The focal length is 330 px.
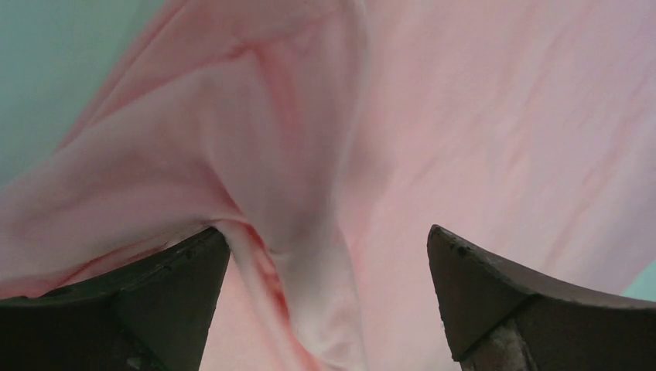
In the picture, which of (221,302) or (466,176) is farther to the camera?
(466,176)

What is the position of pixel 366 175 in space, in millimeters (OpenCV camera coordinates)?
(19, -7, 174)

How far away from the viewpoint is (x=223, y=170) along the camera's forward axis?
0.140 m

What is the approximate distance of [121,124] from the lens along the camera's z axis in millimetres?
118

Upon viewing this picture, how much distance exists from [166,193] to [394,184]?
0.367 ft

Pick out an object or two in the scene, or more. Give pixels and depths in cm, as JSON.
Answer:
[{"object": "pink cloth", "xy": [480, 116], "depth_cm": 18.7}]

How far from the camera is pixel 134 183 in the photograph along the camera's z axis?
129mm

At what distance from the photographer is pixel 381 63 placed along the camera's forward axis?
0.500ft

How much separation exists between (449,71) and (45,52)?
0.164 m

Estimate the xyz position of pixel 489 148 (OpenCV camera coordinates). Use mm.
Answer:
(96, -25, 199)

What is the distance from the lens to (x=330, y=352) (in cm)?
20.3

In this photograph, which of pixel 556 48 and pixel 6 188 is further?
pixel 556 48

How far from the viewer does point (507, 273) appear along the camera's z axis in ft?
0.289

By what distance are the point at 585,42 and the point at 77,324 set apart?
0.268 m

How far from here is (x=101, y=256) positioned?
0.436 ft

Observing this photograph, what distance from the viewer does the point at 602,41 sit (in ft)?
0.668

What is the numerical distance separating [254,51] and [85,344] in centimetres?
10.7

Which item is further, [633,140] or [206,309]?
[633,140]
